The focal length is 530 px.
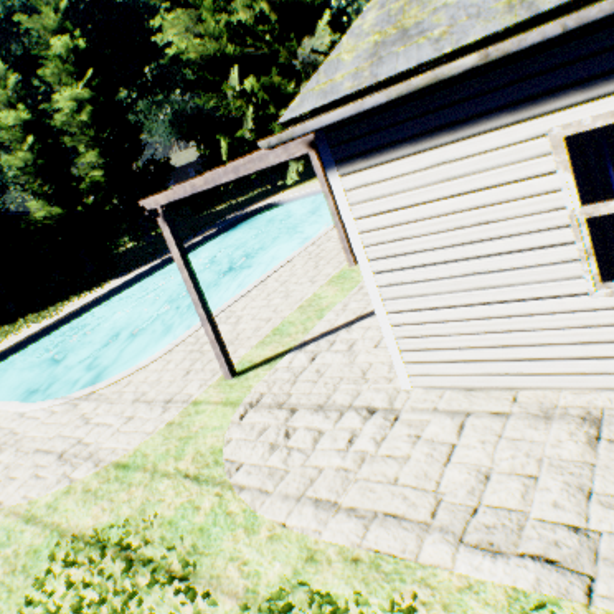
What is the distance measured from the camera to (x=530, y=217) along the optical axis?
5143 millimetres

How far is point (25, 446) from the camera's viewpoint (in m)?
8.83

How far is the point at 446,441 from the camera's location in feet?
18.3

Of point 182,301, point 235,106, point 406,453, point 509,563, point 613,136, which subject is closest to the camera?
point 509,563

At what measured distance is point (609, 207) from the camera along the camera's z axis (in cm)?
481

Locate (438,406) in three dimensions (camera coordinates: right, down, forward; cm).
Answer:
(138, 107, 617)

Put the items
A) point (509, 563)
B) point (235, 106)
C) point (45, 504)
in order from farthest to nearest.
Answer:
point (235, 106) → point (45, 504) → point (509, 563)

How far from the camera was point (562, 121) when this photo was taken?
4671 mm

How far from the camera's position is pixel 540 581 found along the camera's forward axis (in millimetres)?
3946

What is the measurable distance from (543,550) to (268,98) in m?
29.1

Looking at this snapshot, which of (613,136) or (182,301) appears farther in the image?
(182,301)

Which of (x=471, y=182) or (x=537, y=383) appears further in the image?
(x=537, y=383)

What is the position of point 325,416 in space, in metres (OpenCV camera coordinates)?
(0.19, 1.32, 6.69)

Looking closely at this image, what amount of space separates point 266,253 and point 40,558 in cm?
2254

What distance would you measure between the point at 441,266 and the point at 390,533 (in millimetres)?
2647

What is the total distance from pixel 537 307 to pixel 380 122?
7.72 ft

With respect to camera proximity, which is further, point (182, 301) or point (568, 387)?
point (182, 301)

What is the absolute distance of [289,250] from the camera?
86.7 ft

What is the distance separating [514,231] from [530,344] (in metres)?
1.19

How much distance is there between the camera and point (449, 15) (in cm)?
472

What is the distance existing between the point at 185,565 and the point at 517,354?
12.7 ft

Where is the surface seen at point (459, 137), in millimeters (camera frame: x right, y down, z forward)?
(1380, -1587, 5086)

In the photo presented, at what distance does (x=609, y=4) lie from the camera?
12.5ft
